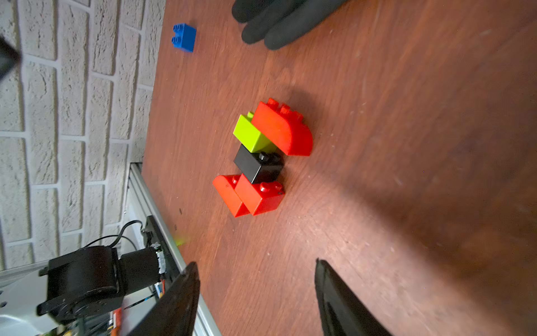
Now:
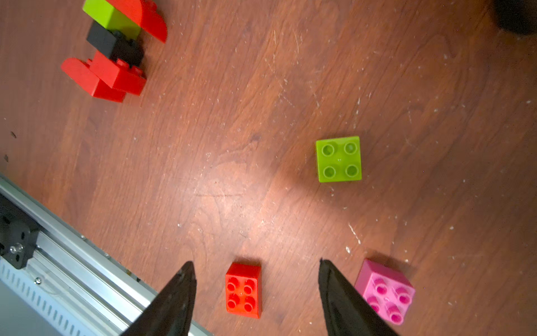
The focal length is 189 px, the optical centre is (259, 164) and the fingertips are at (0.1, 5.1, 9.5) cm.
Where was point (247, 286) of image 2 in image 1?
out of view
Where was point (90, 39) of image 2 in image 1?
[236, 161]
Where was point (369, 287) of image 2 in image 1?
out of view
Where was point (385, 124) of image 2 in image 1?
out of view
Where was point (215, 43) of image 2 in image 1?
[389, 164]
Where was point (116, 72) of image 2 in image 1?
[258, 200]
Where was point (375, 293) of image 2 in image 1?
out of view
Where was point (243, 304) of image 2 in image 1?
out of view
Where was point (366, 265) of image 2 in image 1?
out of view
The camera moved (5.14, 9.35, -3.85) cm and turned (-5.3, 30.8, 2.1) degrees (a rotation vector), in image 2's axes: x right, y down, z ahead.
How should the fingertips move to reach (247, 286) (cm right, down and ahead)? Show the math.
Same point in image 1: out of view, so can't triangulate
Estimated depth ≈ 17.4 cm
Right of the camera ≈ -1.1 cm
Down from the camera ≈ 10.5 cm
Offset = (right, down, depth) − fingertips = (-1.1, 10.5, 17.4) − (0.1, 5.1, 9.5) = (-1.2, 5.4, 7.9) cm
Between the fingers? no
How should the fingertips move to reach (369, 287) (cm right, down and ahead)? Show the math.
Same point in image 1: out of view, so can't triangulate
Estimated depth ≈ 15.0 cm
Right of the camera ≈ 8.8 cm
Down from the camera ≈ 9.1 cm
Offset = (right, down, depth) − fingertips = (8.8, 9.1, 15.0) − (0.1, 5.1, 9.5) = (8.7, 4.0, 5.5) cm
Between the fingers? no
